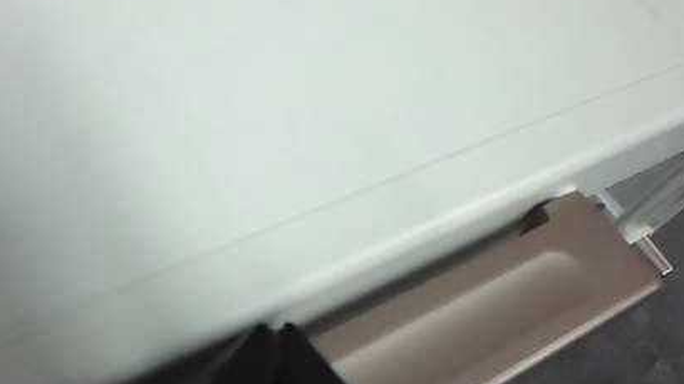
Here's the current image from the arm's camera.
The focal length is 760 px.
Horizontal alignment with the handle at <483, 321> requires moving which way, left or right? Right
